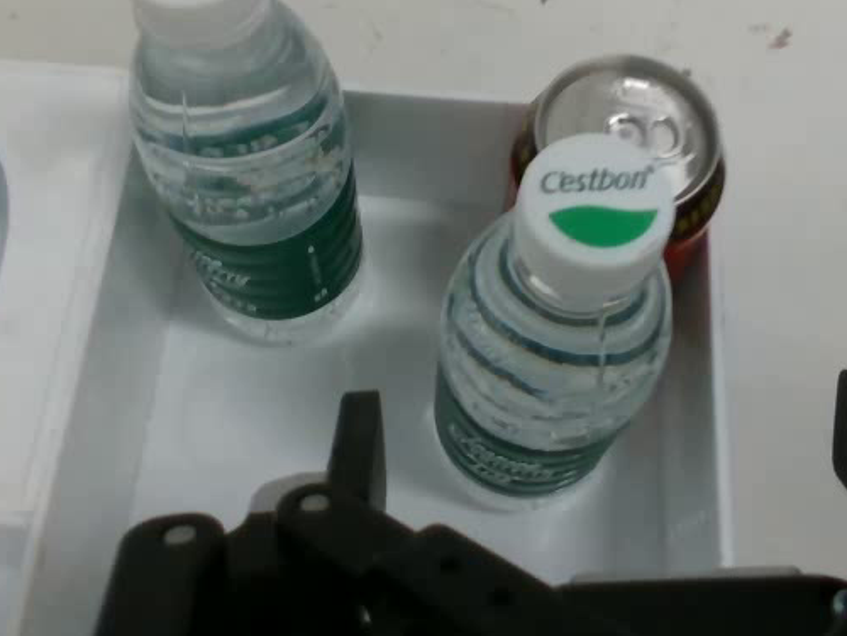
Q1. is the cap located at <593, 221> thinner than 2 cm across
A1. no

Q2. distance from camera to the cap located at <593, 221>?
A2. approx. 20.4 cm

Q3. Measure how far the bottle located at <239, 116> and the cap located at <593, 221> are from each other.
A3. approx. 10.4 cm

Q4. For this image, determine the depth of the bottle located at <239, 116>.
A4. approx. 26.1 cm

